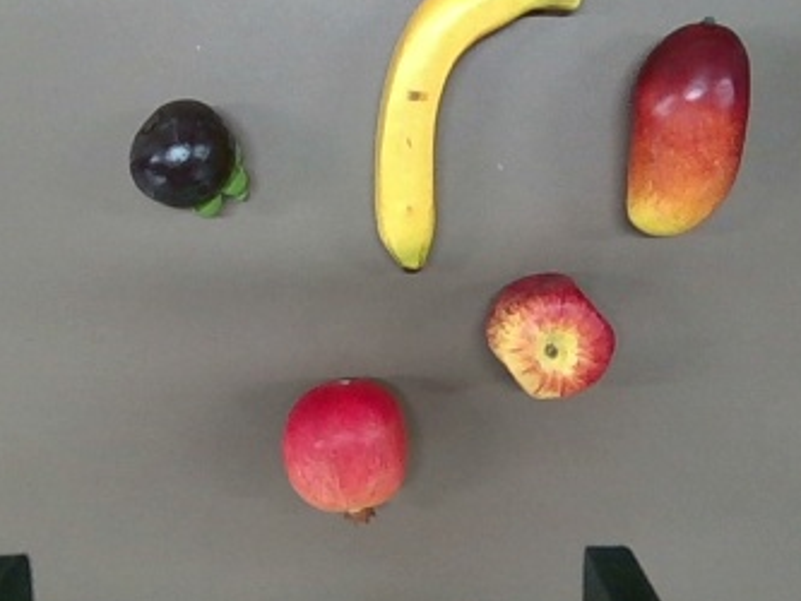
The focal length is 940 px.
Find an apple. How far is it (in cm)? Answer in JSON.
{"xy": [549, 335], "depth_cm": 51.7}
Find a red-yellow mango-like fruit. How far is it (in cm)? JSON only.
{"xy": [693, 78], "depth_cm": 49.7}
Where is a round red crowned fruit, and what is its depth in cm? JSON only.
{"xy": [347, 431], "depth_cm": 53.7}
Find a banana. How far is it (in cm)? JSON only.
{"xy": [475, 3], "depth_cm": 51.3}
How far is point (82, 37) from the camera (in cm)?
56.0
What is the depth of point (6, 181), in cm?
57.8
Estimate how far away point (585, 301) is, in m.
0.524
